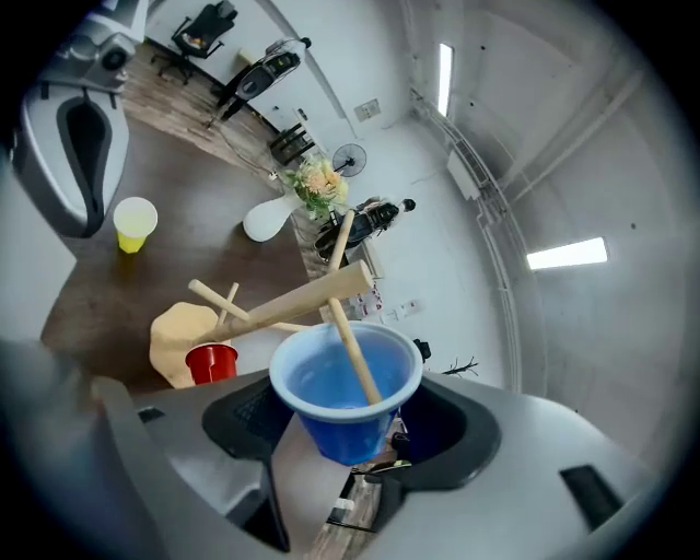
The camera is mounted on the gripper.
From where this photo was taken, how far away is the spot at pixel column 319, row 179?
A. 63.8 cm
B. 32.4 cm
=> B
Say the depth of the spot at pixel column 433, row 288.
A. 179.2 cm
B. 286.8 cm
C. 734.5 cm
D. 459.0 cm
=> B
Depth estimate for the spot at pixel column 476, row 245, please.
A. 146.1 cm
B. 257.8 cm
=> B
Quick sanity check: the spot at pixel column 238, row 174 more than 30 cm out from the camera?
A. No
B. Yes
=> B
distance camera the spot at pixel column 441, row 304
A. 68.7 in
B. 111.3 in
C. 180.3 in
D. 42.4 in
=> B
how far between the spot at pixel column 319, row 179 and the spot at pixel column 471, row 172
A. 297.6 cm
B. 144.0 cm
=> A
